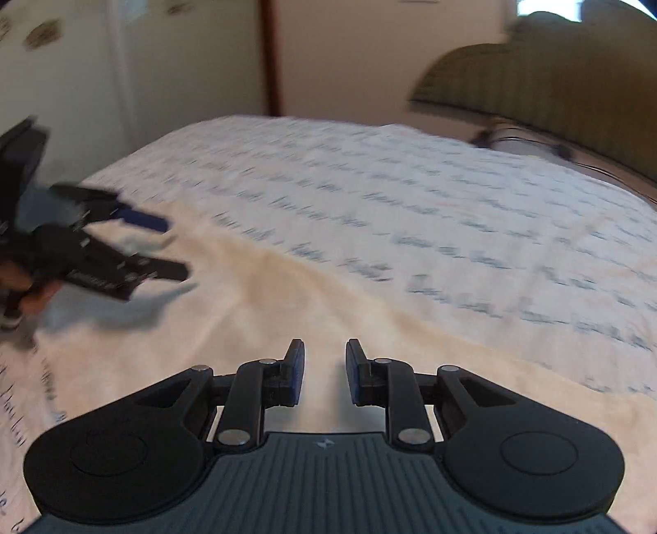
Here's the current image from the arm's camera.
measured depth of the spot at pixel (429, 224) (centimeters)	31.2
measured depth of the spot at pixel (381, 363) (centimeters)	9.1
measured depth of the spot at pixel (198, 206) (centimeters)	36.8
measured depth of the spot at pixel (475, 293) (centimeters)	23.5
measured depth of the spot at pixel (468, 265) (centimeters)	26.1
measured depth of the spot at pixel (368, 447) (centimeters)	5.6
